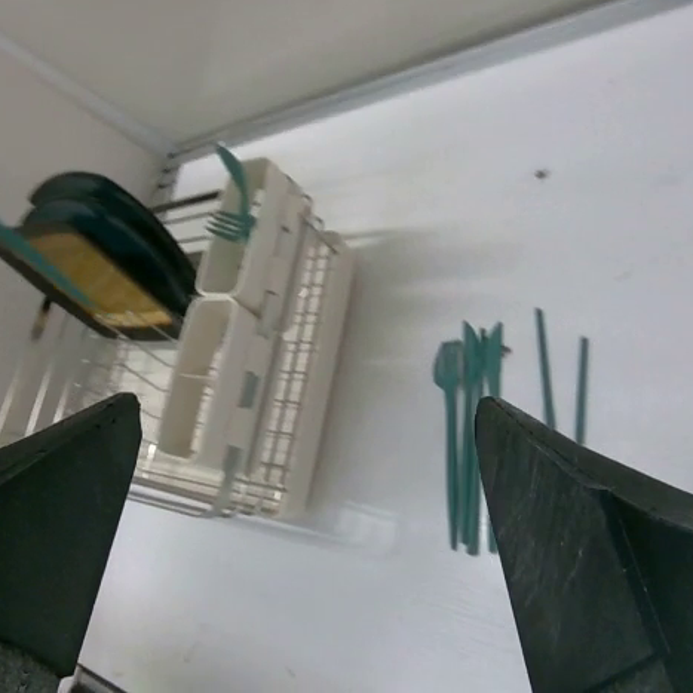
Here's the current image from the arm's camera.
Distance from the fingertips to the utensil at (448, 359): 39 centimetres.
